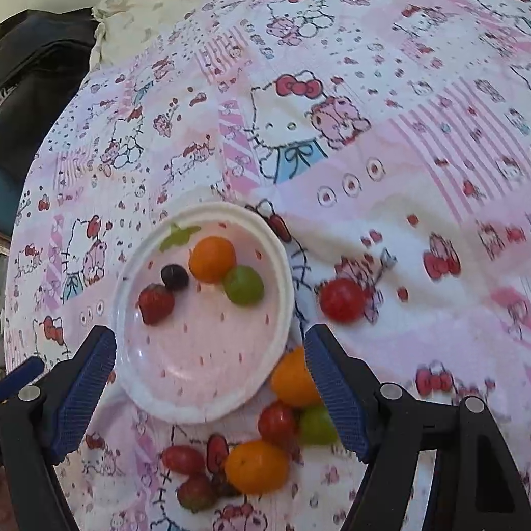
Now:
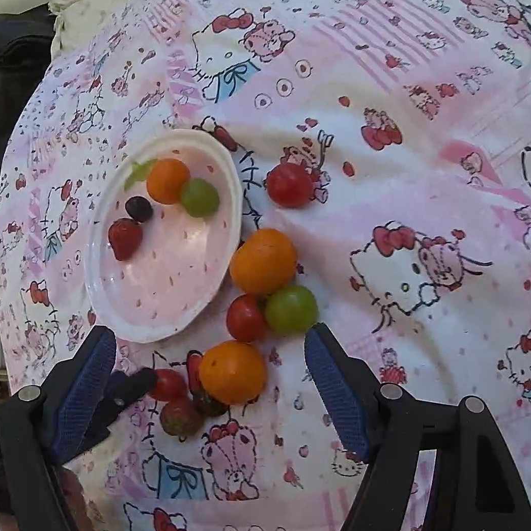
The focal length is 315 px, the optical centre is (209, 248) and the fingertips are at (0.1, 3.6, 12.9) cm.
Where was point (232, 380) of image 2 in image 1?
[257, 477]
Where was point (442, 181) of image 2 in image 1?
[486, 322]
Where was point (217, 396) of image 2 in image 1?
[237, 485]
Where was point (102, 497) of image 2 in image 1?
out of view
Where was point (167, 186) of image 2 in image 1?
[211, 267]
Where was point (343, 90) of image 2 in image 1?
[414, 208]
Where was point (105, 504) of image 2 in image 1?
out of view
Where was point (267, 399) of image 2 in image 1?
[284, 491]
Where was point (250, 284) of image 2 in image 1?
[290, 395]
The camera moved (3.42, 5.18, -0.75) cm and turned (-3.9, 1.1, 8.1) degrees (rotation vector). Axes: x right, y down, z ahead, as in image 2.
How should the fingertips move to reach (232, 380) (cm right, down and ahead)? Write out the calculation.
In image 1: (257, 477)
Lens distortion: too large to triangulate
Depth: about 18.0 cm
Right of the camera: about 1.4 cm
Down from the camera: about 8.1 cm
From the fingertips = (right, down, depth) - fingertips = (1.4, 8.1, 18.0) - (0.1, 3.6, 12.9) = (1.3, 4.5, 5.1) cm
If I closed now, would that point be between the fingertips? no
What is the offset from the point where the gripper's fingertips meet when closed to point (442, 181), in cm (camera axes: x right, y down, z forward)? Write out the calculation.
In image 1: (486, 322)
Lens distortion: too large to triangulate
Depth: about 14.2 cm
Right of the camera: about 13.4 cm
Down from the camera: about -3.9 cm
From the fingertips = (right, down, depth) - fingertips = (13.4, -3.9, 14.2) - (0.1, 3.6, 12.9) = (13.3, -7.5, 1.3) cm
If I closed now, would that point be between the fingertips? no
